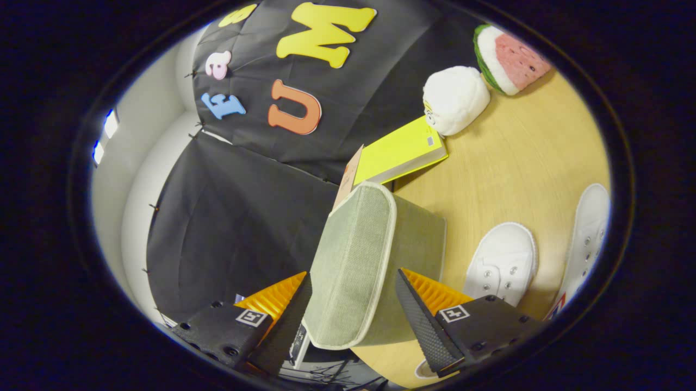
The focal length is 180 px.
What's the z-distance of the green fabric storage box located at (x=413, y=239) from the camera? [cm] 20.6 cm
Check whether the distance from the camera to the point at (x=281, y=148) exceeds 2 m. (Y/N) N
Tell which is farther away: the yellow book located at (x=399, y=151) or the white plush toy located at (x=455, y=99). the yellow book
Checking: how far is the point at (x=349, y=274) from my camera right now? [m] 0.165 m
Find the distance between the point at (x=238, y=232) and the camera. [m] 0.885 m
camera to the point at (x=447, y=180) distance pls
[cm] 31.8 cm
